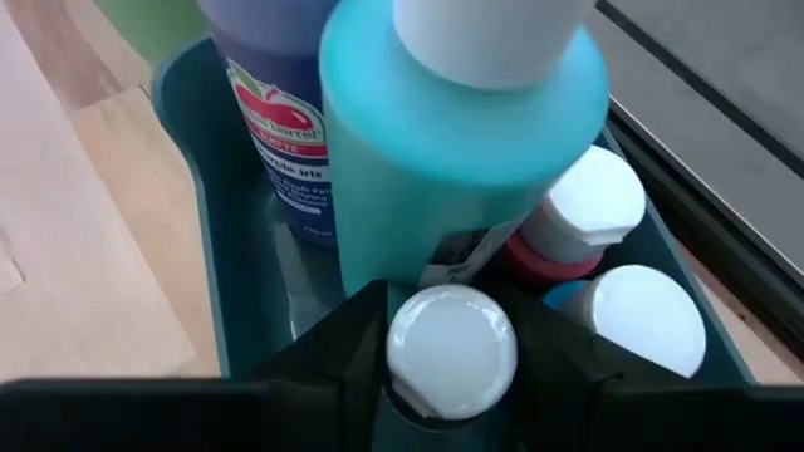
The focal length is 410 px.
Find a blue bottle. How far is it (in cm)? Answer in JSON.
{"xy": [465, 82], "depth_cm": 5.7}
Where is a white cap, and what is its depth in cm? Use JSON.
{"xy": [450, 334], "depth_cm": 8.3}
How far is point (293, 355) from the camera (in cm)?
6.5
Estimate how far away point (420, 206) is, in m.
0.069
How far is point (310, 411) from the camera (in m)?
0.045
